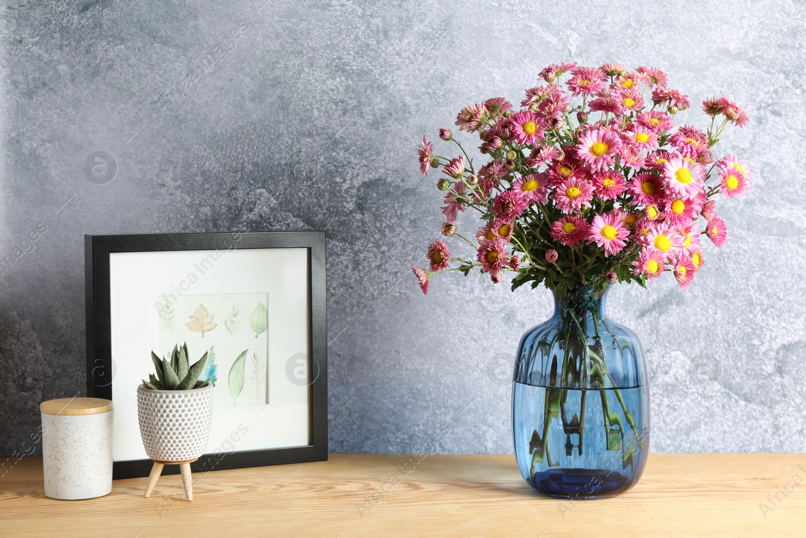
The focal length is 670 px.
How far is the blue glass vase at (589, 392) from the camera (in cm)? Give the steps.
Edge pixels: (577, 287), (585, 498)
True size ~ 25.9 cm
Size in pixels = sqrt((585 - 577)**2 + (498 - 287)**2) = 211 px
Depth = focal length * true size / size in pixels = 670 * 25.9 / 211 = 82.2 cm
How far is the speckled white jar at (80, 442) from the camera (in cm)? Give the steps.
Edge pixels: (76, 397), (76, 499)
True size ~ 12.4 cm
Size in pixels = 499 - 397 = 102 px
Depth = focal length * true size / size in pixels = 670 * 12.4 / 102 = 81.5 cm
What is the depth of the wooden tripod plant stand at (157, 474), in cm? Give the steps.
Edge pixels: (144, 494), (192, 494)
True size ~ 6.0 cm
Size in pixels = 192 - 144 = 48 px
Depth = focal length * true size / size in pixels = 670 * 6.0 / 48 = 83.8 cm
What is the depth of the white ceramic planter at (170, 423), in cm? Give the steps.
Edge pixels: (175, 390), (175, 461)
True size ~ 8.7 cm
Size in pixels = 461 - 390 = 71 px
Depth = focal length * true size / size in pixels = 670 * 8.7 / 71 = 82.1 cm
